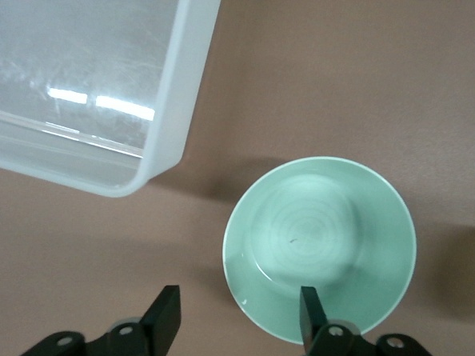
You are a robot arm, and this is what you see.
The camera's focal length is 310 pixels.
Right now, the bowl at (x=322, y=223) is 99 millimetres from the gripper tips.
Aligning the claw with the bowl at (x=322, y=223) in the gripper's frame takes 58 millimetres to the right and 35 millimetres up.
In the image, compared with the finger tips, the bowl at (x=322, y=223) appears higher.
